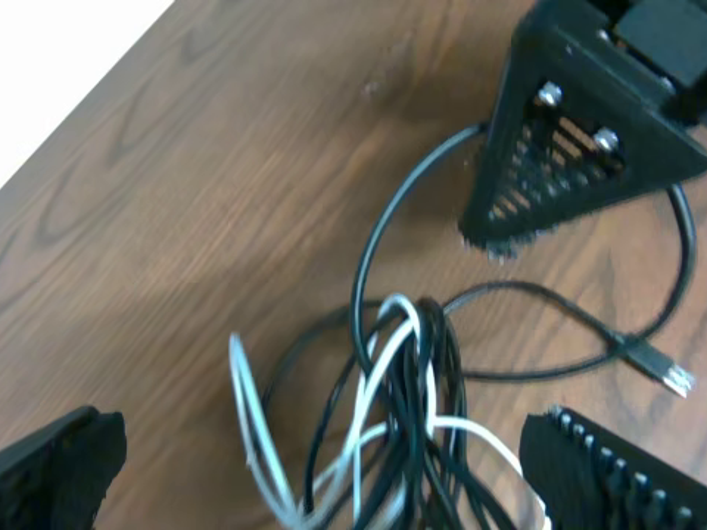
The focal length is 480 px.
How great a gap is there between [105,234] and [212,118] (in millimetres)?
147

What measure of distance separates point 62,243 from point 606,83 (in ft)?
1.431

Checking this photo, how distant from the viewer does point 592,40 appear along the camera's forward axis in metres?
0.131

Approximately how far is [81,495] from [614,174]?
0.510 ft

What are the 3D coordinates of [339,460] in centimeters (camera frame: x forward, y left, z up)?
(27.3, 0.9, -11.2)

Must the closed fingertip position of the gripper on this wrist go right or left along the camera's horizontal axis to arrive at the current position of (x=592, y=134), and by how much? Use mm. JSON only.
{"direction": "right", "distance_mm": 76}

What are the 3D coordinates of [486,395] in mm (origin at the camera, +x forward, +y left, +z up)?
(292, -79, -78)

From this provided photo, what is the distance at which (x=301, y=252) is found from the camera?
36.2 cm

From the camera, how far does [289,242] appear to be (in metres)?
0.369

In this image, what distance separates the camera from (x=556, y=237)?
329mm

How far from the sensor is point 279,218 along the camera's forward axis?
15.00 inches

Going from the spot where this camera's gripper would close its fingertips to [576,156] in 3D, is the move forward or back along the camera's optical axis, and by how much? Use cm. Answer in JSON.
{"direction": "forward", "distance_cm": 5.9}

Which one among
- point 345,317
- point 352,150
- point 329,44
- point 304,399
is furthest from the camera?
point 329,44

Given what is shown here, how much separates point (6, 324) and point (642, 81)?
0.461 meters

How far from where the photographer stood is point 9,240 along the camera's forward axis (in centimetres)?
43.0

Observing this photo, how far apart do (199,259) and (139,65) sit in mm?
279

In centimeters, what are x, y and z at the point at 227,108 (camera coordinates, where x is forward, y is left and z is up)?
(45.2, 12.2, 15.0)

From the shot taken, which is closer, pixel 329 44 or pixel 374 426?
pixel 374 426

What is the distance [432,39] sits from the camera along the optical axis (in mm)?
440

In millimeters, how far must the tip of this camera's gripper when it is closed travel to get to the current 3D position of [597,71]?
117

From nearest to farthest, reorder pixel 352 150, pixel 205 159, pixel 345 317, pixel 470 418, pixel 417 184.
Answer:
1. pixel 470 418
2. pixel 345 317
3. pixel 417 184
4. pixel 352 150
5. pixel 205 159

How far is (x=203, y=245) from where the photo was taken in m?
0.383

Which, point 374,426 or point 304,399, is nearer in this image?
point 374,426

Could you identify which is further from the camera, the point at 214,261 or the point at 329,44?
the point at 329,44

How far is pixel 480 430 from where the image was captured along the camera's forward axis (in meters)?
0.282

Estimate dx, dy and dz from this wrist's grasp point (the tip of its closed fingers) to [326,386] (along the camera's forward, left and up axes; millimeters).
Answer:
(217, 12, -46)

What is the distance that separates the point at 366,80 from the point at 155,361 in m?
0.298
